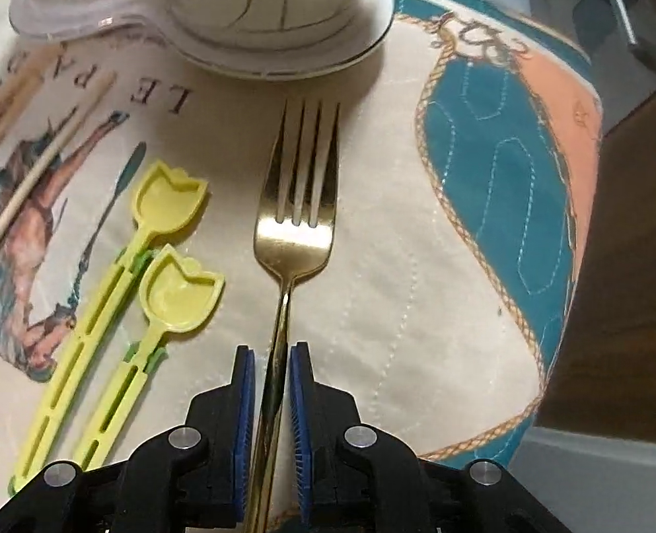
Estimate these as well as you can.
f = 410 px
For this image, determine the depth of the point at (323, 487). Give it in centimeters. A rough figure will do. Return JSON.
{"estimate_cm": 7}
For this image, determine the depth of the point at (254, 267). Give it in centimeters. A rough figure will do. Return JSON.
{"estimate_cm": 13}
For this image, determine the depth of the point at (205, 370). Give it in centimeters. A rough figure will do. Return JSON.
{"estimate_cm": 12}
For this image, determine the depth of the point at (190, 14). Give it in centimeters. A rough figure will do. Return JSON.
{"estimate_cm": 11}
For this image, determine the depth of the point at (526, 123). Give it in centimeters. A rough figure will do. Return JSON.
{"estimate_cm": 16}
